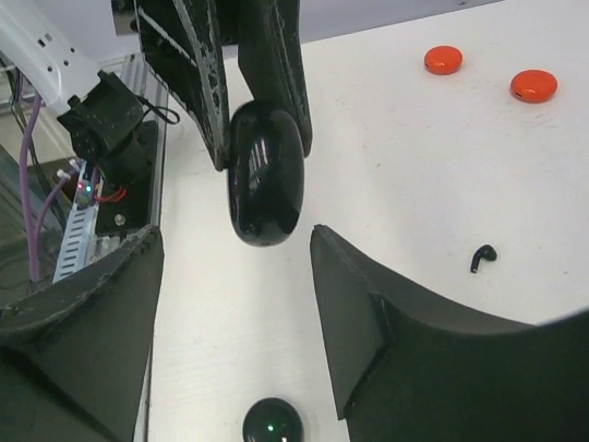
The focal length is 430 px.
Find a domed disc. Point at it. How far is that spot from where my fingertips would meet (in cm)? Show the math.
Where the fingertips would meet: pixel (237, 233), depth ≈ 14.9 cm
Domed disc: pixel (272, 423), depth ≈ 33.7 cm
Ahead = object depth - fingertip depth = 33.7 - 14.9 = 18.8 cm
Right of the fingertips ≈ 2.6 cm
Down from the fingertips ≈ 17.5 cm
Distance = √(ahead² + right² + down²) = √(18.8² + 2.6² + 17.5²) = 25.8 cm
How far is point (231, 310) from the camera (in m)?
0.429
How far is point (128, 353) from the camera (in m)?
0.100
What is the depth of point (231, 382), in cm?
38.4
